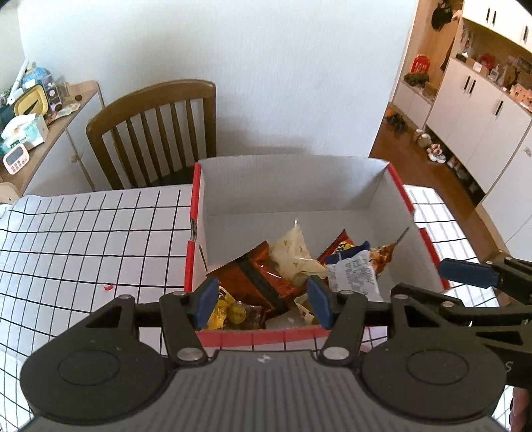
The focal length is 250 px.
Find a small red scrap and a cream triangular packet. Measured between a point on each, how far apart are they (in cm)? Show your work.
Small red scrap: at (108, 287), depth ≈ 29.9 cm
Cream triangular packet: at (293, 253), depth ≈ 29.5 cm
Gap in the image plane ≈ 26.4 cm
Depth gap = 29.9 − 29.5 = 0.4 cm
Straight-line distance = √(gap in the image plane² + depth gap²) = √(26.4² + 0.4²) = 26.4 cm
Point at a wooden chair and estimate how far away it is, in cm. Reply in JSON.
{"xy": [162, 91], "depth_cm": 67.6}
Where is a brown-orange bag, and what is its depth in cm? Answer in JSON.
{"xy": [256, 276], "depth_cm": 27.8}
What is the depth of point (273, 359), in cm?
5.8
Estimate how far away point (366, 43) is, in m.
0.76
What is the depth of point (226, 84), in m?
0.87
